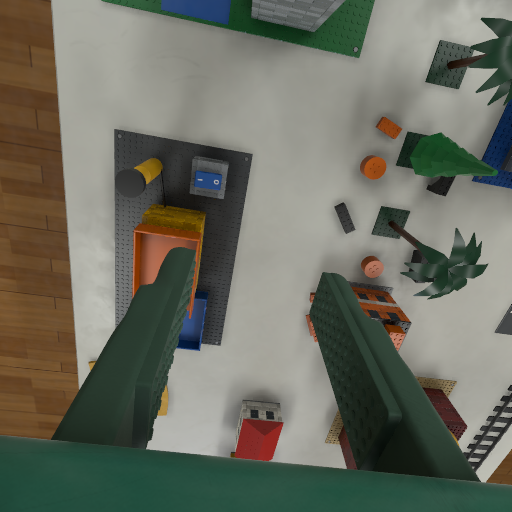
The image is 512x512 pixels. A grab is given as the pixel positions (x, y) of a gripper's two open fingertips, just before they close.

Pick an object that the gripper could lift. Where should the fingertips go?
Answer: [[185, 172], [234, 180]]

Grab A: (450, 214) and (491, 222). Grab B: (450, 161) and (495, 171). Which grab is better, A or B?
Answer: B

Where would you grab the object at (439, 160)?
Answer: [[461, 184], [478, 148]]

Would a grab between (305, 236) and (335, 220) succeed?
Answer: No

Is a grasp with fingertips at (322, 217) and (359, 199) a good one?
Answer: Yes

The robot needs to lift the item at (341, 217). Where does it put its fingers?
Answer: [[332, 223], [357, 212]]

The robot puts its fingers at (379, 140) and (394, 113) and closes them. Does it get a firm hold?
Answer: Yes

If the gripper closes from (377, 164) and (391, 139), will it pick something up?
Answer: No

